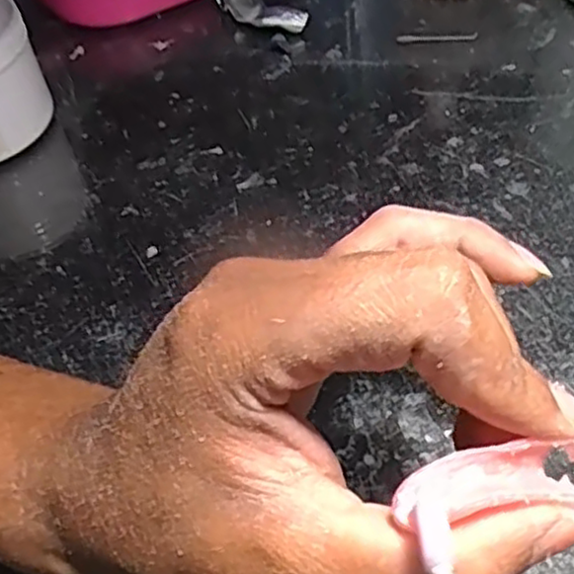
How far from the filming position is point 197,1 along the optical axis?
1.614ft

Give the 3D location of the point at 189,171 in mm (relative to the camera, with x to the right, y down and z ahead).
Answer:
(-51, -60, 376)

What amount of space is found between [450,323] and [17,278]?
0.870 feet

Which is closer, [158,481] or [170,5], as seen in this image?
[158,481]

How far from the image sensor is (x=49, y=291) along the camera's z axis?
327mm

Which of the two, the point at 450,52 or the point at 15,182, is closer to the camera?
the point at 15,182

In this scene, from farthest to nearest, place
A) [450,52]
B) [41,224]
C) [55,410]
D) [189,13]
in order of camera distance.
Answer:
[189,13], [450,52], [41,224], [55,410]

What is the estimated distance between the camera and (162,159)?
1.263ft

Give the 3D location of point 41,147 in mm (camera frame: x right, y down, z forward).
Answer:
(-136, -77, 404)

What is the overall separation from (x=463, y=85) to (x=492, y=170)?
0.256 feet

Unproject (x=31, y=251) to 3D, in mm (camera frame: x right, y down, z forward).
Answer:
(-122, -17, 347)

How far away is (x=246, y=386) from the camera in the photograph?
138mm

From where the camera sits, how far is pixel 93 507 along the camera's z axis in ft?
0.56

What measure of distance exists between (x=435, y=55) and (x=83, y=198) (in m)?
0.22

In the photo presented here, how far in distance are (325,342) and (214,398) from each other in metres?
0.03

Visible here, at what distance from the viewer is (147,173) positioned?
38.0cm

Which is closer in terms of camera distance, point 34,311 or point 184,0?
point 34,311

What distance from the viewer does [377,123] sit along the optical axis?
39.0 cm

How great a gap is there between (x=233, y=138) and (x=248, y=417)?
27.0 cm

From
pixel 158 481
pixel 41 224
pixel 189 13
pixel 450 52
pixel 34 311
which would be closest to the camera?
pixel 158 481

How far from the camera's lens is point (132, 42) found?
0.47 metres

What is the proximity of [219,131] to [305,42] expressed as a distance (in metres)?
0.11

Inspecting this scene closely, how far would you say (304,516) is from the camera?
0.14m
